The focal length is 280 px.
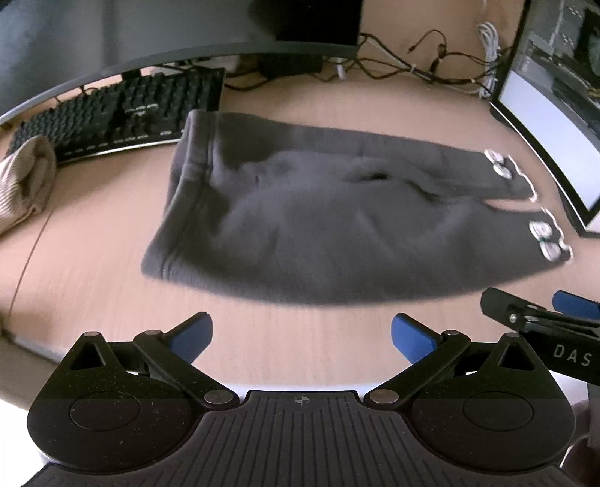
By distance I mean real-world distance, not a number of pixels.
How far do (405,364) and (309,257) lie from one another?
10.7 centimetres

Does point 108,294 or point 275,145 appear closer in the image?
point 108,294

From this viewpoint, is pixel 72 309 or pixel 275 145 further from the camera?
pixel 275 145

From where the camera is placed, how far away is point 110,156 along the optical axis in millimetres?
289

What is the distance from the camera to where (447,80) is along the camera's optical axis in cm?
44.9

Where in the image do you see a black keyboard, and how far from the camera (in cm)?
(124, 112), 28.6 cm

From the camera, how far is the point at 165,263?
7.39 inches

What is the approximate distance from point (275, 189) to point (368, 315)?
0.434ft

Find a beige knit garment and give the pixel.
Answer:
[22, 180]

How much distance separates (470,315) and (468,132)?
1.072 ft

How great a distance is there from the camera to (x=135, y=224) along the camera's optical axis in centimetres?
23.2

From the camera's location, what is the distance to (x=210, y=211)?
9.00 inches

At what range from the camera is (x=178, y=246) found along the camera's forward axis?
0.199 metres

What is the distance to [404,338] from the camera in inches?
4.71

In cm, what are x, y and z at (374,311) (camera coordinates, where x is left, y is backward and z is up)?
(-5.4, -19.9, -4.7)

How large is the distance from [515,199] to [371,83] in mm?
313

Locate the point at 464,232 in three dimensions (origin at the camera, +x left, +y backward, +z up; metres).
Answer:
(-0.154, -0.232, 0.015)

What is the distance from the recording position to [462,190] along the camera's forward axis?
0.872ft

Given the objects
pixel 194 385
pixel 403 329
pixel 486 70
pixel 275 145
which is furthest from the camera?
pixel 486 70

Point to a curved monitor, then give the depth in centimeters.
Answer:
[149, 33], 23.9 centimeters
